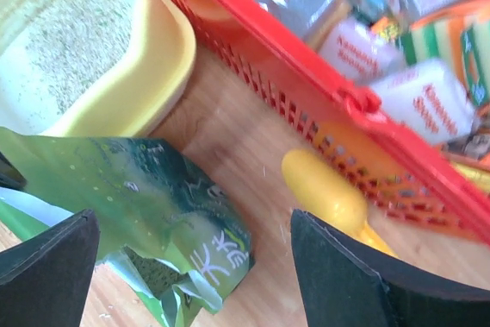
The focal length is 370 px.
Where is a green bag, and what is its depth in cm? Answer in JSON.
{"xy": [174, 241], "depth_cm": 26.5}
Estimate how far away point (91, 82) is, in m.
0.511
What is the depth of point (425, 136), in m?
0.315
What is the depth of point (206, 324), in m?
0.439
